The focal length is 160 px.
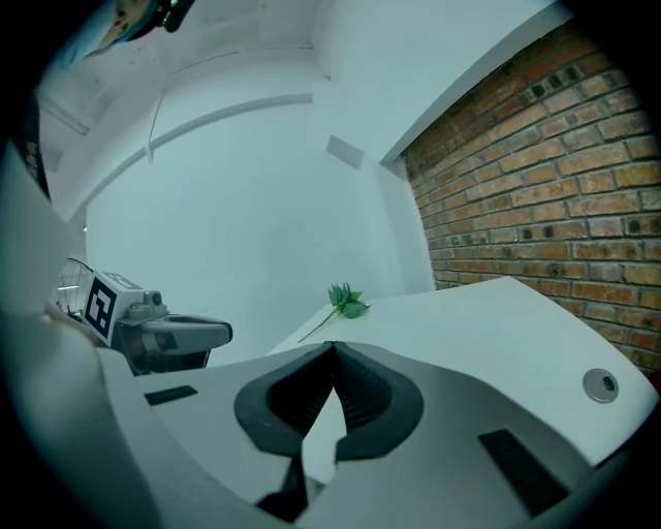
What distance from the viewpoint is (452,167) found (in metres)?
0.501

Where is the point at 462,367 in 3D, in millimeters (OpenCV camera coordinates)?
(227, 181, 196)

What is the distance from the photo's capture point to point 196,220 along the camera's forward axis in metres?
0.705

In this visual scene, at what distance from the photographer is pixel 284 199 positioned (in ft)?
2.632

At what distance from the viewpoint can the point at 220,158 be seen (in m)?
0.721

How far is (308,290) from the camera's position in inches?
32.57

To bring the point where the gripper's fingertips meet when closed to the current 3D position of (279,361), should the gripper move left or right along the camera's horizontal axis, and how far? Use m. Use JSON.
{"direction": "left", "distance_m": 0.023}

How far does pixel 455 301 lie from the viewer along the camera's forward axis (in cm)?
41.2

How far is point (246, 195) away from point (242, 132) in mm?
476

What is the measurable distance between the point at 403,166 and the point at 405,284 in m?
0.674

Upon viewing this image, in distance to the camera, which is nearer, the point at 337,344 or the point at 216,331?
the point at 337,344

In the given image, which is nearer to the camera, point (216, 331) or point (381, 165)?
point (216, 331)

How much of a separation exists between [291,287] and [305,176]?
2.088ft

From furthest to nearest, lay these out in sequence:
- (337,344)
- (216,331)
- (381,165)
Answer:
(381,165) > (216,331) > (337,344)

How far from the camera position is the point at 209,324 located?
0.145 m

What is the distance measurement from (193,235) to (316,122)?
104.5cm

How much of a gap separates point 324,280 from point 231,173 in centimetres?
83.2

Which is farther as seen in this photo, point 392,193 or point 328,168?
point 328,168

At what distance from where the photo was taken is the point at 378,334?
1.306ft

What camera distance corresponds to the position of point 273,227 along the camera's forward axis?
2.601 ft

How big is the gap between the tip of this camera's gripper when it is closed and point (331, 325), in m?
0.455

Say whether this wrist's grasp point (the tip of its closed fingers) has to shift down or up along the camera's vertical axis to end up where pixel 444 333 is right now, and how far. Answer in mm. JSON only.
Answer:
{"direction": "down", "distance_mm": 108}

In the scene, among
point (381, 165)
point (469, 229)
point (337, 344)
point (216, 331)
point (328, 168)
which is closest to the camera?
point (337, 344)

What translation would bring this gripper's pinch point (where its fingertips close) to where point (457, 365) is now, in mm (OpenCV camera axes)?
(230, 128, 100)

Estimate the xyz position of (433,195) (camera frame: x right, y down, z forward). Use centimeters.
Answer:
(49.7, -33.9, 65.6)

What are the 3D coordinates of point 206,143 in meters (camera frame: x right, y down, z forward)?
(-0.824, -0.792, 0.692)

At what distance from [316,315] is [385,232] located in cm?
56.0
